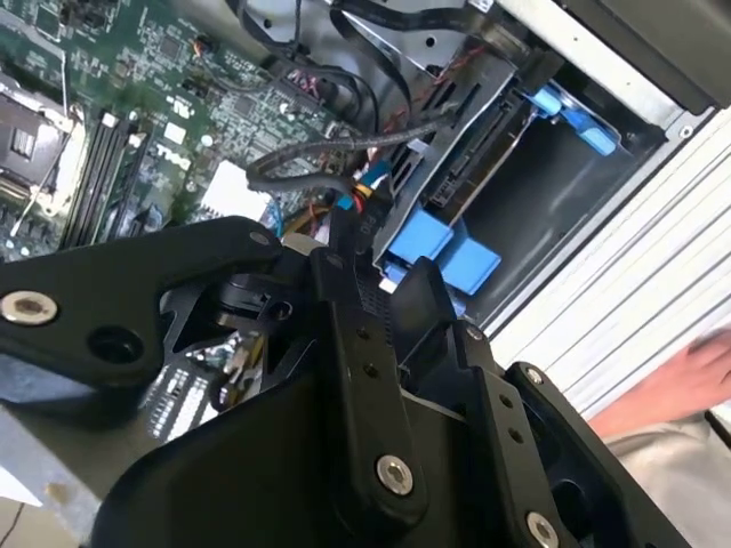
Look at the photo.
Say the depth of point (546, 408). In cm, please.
10.7 centimeters.

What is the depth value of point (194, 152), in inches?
13.4 inches.

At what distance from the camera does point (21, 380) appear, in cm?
6.1 centimeters.

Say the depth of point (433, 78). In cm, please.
24.9 centimeters.

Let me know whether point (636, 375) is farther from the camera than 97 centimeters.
No.

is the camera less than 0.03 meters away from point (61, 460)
No.

